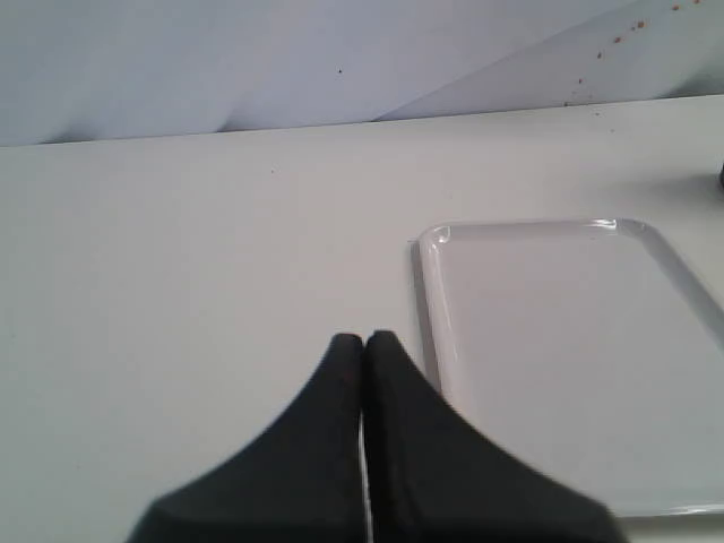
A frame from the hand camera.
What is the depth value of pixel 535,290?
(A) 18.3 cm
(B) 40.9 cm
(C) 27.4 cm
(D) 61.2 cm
(B) 40.9 cm
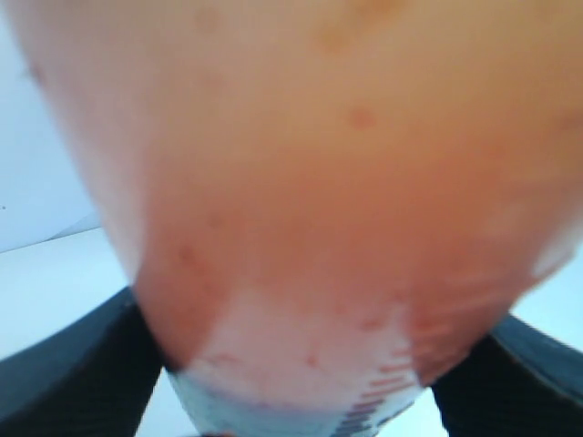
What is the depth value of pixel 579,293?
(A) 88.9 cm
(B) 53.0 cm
(B) 53.0 cm
